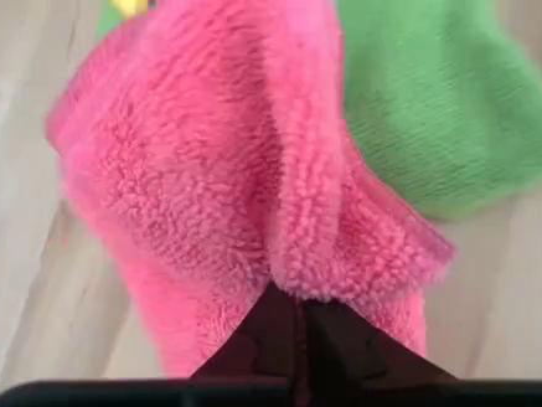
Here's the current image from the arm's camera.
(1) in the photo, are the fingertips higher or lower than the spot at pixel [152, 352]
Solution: In the photo, the fingertips appear higher than the spot at pixel [152, 352].
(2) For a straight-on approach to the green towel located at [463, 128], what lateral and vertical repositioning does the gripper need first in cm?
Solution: Slide 6.0 cm right and 3.8 cm up.
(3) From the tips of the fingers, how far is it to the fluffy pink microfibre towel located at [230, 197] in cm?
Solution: It measures 3.3 cm.
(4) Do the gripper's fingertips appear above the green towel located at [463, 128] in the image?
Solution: No.
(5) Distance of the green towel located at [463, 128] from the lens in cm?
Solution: The camera is 14.0 cm from the green towel located at [463, 128].
